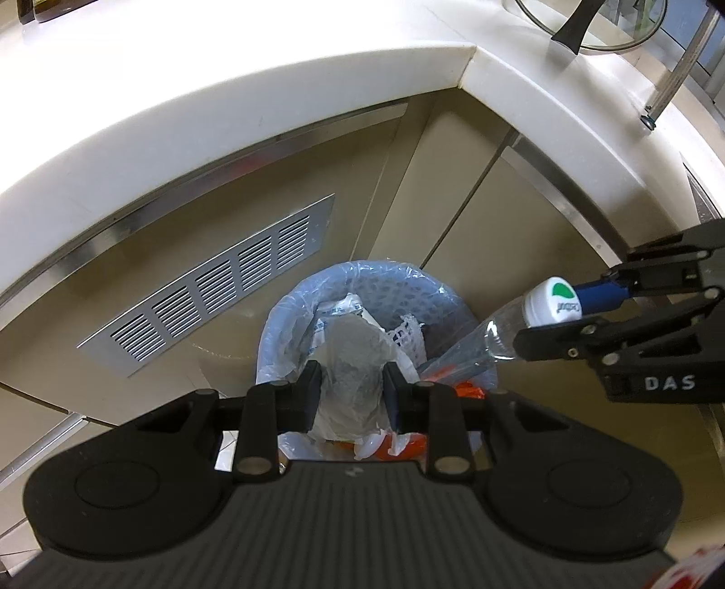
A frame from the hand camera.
### Find which of the spot at (587, 385) and the spot at (592, 343) lies farther from the camera.
spot at (587, 385)

### What is the distance between the camera and the spot at (355, 31) in cm?
15.3

### What's the additional depth of the spot at (343, 202) compared with the spot at (106, 74) in cm?
19.2

### Do you think the spot at (96, 100) or the spot at (406, 48) is closer to the camera?
spot at (96, 100)

### Distance, the spot at (106, 74) to the spot at (406, 48) in cm?
15.6

